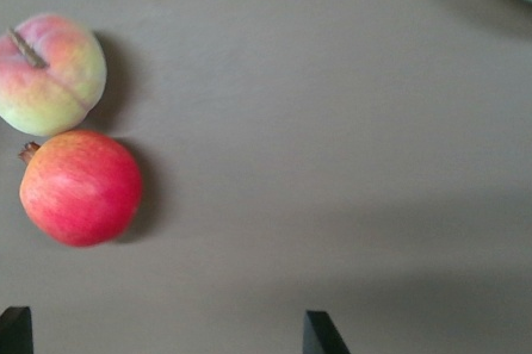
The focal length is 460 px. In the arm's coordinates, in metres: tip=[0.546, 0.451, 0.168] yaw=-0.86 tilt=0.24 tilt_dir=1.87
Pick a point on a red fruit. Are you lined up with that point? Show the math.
Red fruit: pixel (81, 188)
Spot straight below the gripper: (237, 230)
Gap right in the picture ~ -0.084 m
Gap up in the picture ~ 0.037 m
Picture right, in the arm's axes = (cos(yaw), sin(yaw)) = (cos(-0.86), sin(-0.86)) = (0.652, -0.758)
Picture up, in the arm's axes = (-sin(yaw), cos(yaw)) = (0.758, 0.652)
Move = gap right * picture right + gap up * picture up = -0.084 * (0.652, -0.758) + 0.037 * (0.758, 0.652) = (-0.027, 0.088) m
Goal = tip + move = (0.546, 0.451) + (-0.027, 0.088) = (0.519, 0.539) m
Length of the move = sqrt((-0.027)**2 + 0.088**2) = 0.092 m
Lined up (within 0.02 m)? 0.092 >= 0.02, so no
